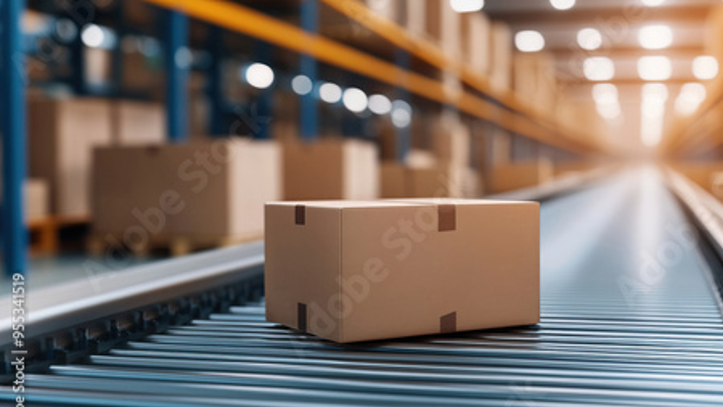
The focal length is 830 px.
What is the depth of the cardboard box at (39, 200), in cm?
531.2
